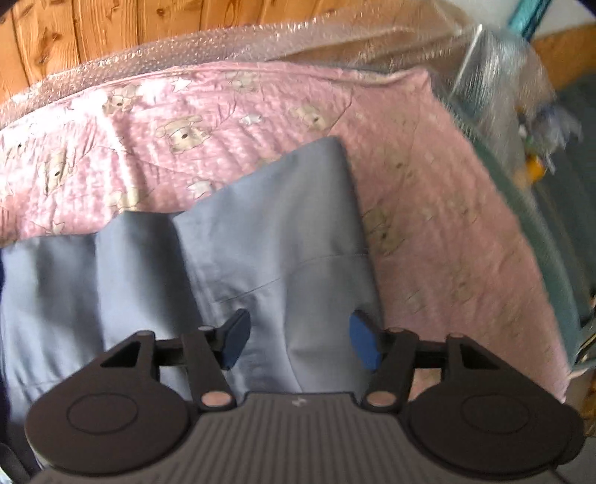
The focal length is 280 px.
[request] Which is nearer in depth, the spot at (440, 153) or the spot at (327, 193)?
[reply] spot at (327, 193)
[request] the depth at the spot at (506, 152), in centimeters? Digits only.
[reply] 46.8
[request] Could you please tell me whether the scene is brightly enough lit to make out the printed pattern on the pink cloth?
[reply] Yes, it's bright enough
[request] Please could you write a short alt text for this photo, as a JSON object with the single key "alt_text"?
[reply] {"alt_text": "A black gripper reaches toward grey fabric lying on a pink bear-print quilted cloth, with wood panelling behind."}
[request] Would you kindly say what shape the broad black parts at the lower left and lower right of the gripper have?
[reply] Round, like discs
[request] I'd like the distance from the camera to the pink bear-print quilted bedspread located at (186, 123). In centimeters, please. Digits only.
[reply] 26.6
